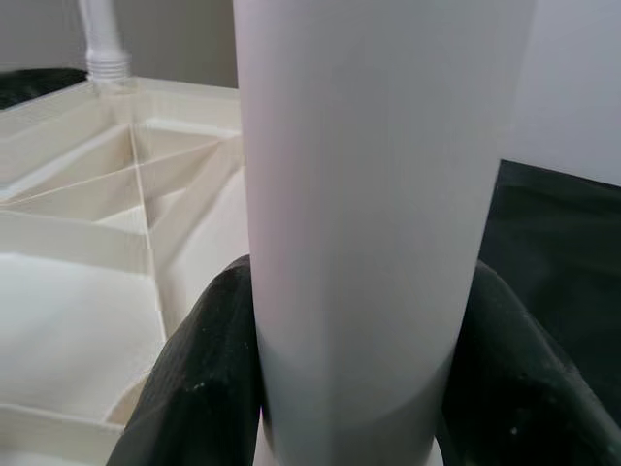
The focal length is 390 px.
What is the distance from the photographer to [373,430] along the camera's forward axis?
0.202 feet

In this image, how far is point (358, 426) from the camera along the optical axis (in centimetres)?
6.1

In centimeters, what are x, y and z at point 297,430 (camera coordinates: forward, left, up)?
(6.5, 0.2, -3.4)

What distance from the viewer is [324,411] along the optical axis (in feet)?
0.20

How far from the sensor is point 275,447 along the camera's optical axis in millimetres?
71

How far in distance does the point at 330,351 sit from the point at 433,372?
0.056 feet

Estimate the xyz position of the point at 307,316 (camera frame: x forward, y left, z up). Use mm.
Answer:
(56, 0, -13)

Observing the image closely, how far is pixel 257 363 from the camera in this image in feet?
0.22

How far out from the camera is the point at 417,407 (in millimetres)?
62

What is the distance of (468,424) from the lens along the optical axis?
6.1cm

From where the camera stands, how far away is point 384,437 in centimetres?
6.2

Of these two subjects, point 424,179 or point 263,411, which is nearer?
point 424,179

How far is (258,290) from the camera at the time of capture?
6.1 cm

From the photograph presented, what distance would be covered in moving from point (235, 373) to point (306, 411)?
0.045 ft

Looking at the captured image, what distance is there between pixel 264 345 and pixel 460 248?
0.03m

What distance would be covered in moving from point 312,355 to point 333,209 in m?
0.02

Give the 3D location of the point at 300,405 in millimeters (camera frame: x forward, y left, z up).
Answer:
(62, 1, -28)
